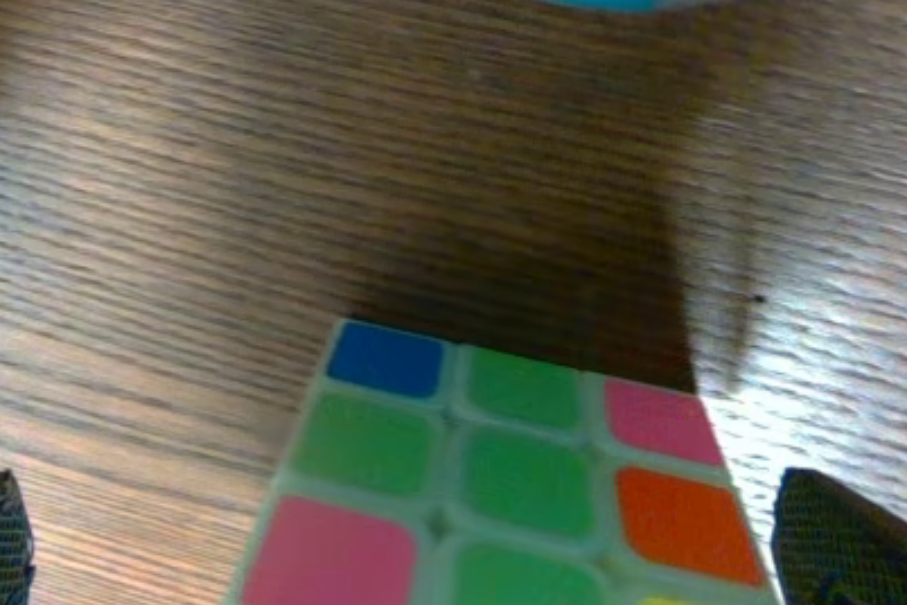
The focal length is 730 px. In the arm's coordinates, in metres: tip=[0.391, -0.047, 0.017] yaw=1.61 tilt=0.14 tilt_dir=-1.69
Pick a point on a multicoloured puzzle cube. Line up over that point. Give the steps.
Multicoloured puzzle cube: at (502, 518)
Going straight down, the gripper lands at: (404, 397)
Error right in the image ≈ 0.014 m
Error up in the image ≈ 0.011 m, ignoring height (the point only appears below the landing spot because of the viewpoint)
Image right, in the arm's axes = (cos(yaw), sin(yaw)) = (cos(1.61), sin(1.61)) = (-0.039, 0.999)
Image up, in the arm's axes = (-sin(yaw), cos(yaw)) = (-0.999, -0.039)
Move = error right × image right + error up × image up = 0.014 × (-0.039, 0.999) + 0.011 × (-0.999, -0.039) = (-0.012, 0.014) m
Goal = tip + move = (0.391, -0.047) + (-0.012, 0.014) = (0.379, -0.033) m
Distance to move = √((-0.012)² + 0.014²) = 0.018 m
Already lined up (within 0.02 m)? 0.018 < 0.02, so yes
